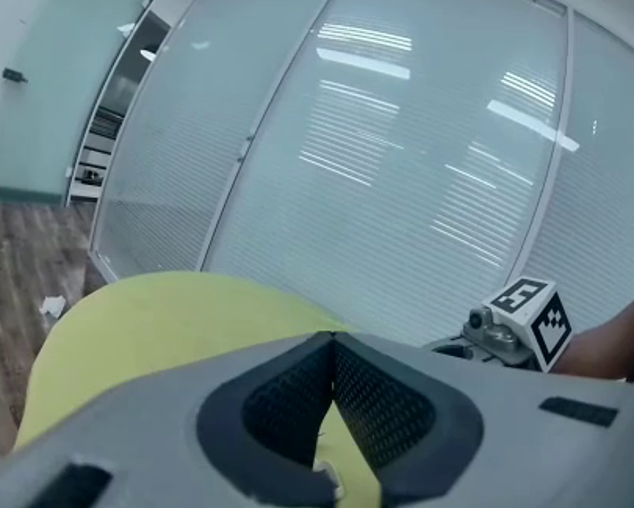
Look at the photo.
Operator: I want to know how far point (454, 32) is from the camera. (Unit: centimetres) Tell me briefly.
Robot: 58.5cm.
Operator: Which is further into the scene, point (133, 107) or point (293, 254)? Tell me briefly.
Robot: Point (133, 107) is more distant.
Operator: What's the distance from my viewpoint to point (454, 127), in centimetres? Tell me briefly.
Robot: Estimated at 65.1cm.
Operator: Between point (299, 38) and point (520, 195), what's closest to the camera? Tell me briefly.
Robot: Point (520, 195), I think.
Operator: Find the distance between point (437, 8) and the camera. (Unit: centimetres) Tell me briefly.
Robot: Estimated at 58.4cm.
